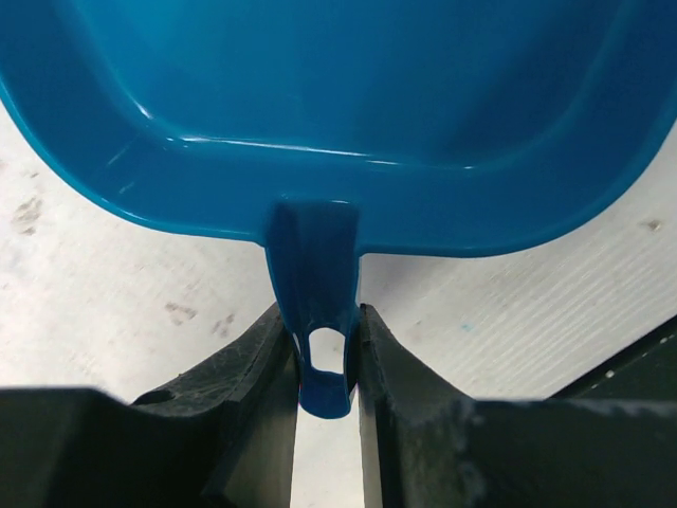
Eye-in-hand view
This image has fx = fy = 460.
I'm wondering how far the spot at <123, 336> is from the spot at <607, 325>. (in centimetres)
21.8 cm
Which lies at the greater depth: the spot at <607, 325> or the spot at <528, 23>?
the spot at <607, 325>
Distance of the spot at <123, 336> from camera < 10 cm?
no
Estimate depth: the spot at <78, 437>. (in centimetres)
3.3 cm
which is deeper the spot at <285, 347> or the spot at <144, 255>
the spot at <144, 255>
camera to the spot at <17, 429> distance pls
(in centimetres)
3.2 cm
